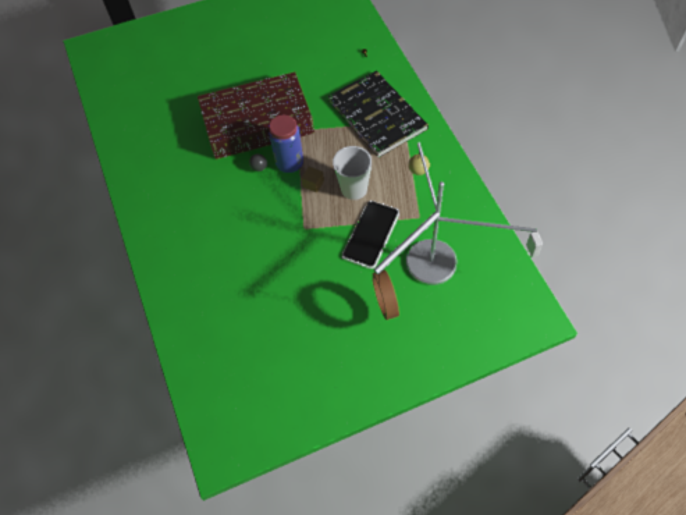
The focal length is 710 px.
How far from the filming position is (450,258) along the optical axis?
58.01 inches

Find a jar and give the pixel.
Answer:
[285,144]

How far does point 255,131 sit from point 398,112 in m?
0.339

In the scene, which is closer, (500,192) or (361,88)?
(361,88)

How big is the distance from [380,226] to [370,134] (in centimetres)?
24.5

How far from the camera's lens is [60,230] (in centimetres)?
247.9

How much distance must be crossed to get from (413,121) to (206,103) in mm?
480

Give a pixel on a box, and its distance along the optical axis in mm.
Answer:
[252, 113], 1627 mm

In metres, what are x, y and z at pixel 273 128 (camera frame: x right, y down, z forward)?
(-0.146, -0.273, 1.506)

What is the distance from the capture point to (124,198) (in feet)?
5.256

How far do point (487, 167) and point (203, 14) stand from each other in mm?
1141

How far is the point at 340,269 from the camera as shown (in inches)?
58.64

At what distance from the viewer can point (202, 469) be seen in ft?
4.285

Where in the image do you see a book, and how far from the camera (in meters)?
(377,113), 1.665 meters

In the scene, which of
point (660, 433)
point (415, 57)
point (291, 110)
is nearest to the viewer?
point (660, 433)

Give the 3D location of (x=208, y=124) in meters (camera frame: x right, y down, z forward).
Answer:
(-0.304, -0.301, 1.617)

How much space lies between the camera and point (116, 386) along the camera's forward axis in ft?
7.213

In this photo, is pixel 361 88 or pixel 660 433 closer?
pixel 660 433

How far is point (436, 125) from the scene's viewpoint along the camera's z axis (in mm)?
1661

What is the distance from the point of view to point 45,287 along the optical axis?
2375 millimetres
